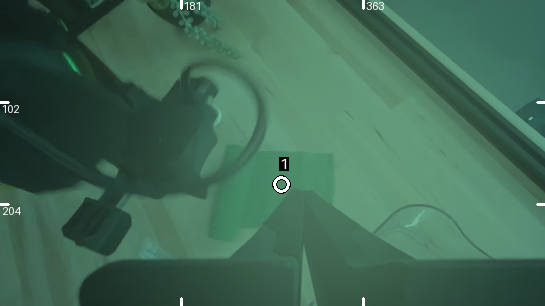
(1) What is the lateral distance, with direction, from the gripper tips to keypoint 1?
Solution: Left 0.6 cm
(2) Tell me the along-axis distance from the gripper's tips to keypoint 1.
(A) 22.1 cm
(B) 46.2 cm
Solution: (A)
